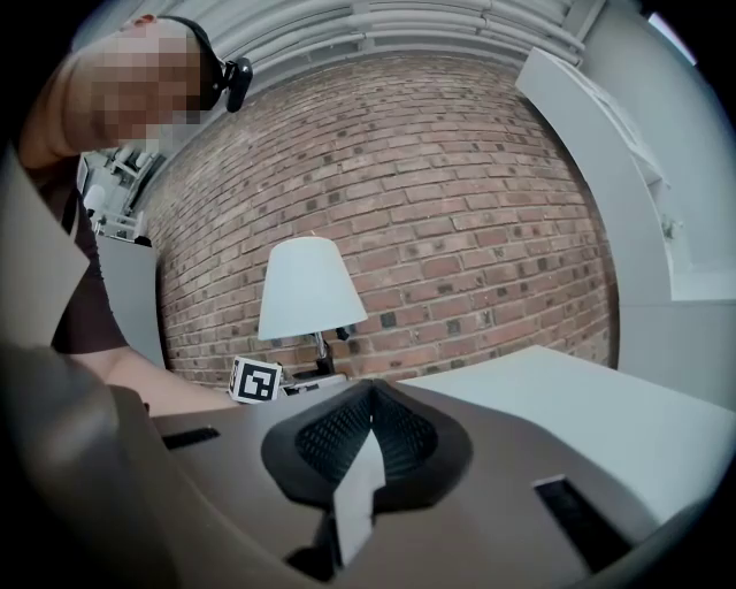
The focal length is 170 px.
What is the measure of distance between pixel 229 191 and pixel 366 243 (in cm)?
70.1

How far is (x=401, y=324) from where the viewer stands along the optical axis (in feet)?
1.577

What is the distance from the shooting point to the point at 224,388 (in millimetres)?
549

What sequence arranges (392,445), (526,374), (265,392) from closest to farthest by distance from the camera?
(392,445)
(265,392)
(526,374)

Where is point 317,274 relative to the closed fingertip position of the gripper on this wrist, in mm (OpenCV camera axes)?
(-82, -88, 173)

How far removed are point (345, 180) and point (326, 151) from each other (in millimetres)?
175

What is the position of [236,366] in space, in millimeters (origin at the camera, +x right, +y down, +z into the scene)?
(-197, 104, 205)

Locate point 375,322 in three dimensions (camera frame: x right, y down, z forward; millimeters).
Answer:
(12, 79, 490)

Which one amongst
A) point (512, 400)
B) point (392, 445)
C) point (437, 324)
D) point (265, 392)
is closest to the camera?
point (392, 445)

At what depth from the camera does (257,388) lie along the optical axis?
0.207 metres

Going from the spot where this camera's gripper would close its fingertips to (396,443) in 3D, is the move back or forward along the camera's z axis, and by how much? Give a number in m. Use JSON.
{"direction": "back", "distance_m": 0.029}

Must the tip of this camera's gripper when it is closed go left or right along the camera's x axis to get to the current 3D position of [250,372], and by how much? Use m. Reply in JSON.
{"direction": "left", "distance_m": 0.169}

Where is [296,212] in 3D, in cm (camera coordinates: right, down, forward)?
(-25.7, -28.3, 53.3)

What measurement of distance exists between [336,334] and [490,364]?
44.9 centimetres

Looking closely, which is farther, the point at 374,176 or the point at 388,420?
the point at 374,176

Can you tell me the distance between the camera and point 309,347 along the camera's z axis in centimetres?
50.9

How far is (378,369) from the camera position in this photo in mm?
483

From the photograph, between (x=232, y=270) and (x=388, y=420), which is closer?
(x=388, y=420)

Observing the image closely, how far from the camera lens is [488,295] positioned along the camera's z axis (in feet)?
1.486

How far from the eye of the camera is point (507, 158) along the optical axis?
452 millimetres

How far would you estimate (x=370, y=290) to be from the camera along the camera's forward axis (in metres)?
0.496

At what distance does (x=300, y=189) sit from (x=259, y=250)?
261mm

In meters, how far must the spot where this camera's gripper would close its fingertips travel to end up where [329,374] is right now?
0.233

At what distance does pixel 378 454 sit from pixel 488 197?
71.6 centimetres

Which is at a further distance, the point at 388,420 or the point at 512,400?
the point at 512,400

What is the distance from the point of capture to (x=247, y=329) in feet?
1.773

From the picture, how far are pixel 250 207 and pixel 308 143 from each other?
34.9 cm
